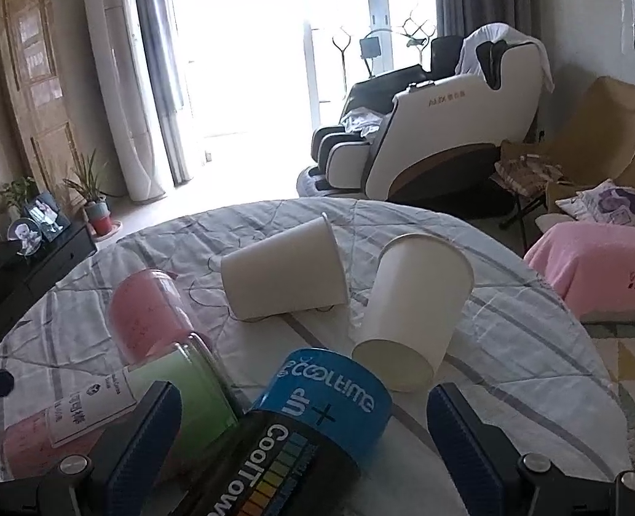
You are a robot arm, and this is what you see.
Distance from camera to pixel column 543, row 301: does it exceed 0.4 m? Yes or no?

No.

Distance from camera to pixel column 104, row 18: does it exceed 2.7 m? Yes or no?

No.

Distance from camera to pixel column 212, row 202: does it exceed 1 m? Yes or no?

Yes.

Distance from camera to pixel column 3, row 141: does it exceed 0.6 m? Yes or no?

Yes.

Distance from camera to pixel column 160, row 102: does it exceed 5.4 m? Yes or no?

No.

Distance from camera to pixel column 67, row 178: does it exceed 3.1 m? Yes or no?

No.

